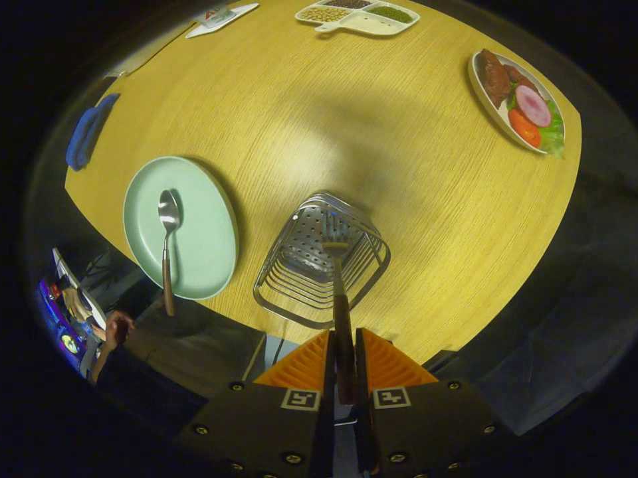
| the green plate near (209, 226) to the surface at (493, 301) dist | 17in. |
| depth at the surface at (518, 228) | 8in. |
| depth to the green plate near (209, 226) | 10in. |
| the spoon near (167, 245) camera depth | 10in. |
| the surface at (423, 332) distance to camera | 11in. |
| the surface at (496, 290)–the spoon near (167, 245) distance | 19in. |
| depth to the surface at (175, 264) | 11in. |
